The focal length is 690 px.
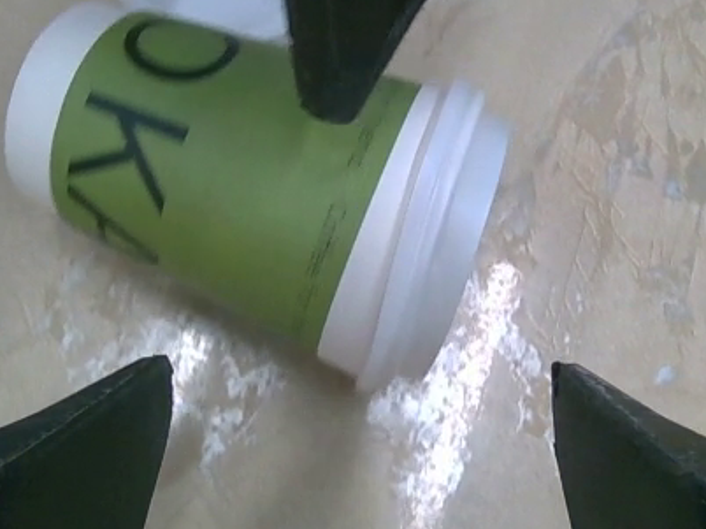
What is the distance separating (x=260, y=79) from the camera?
0.557ft

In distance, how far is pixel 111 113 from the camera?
169mm

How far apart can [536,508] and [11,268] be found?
0.188 meters

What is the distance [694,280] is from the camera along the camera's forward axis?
262mm

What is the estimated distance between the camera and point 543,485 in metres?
0.231

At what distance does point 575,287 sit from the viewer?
0.252 m

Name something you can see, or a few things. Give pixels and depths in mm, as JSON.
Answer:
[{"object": "coffee", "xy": [246, 197], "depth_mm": 163}]

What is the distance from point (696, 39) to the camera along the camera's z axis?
0.961ft

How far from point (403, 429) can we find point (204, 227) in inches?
4.02

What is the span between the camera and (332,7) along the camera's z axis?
0.111 metres

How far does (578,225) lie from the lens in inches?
10.18

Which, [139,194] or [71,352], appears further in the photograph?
[71,352]

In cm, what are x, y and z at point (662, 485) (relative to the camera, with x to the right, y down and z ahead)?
(4.1, 3.0, 8.8)

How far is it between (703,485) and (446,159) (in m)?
0.096

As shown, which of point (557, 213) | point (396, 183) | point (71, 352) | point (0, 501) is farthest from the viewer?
point (557, 213)

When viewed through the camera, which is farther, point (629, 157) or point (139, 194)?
point (629, 157)

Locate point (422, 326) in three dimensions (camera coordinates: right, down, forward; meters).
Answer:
(0.017, 0.015, 0.166)

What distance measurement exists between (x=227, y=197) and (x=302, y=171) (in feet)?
0.063
